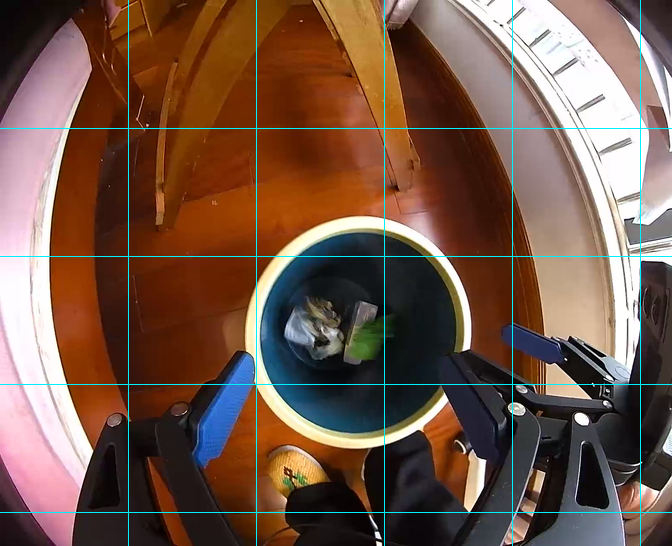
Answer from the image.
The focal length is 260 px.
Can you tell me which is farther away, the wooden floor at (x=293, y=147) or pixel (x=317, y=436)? wooden floor at (x=293, y=147)
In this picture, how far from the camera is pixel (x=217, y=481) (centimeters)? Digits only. 37.9
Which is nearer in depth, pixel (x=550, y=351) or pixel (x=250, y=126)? pixel (x=550, y=351)
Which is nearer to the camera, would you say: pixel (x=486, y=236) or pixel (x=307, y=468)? pixel (x=307, y=468)
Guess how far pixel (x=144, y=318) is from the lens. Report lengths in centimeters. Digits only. 36.4
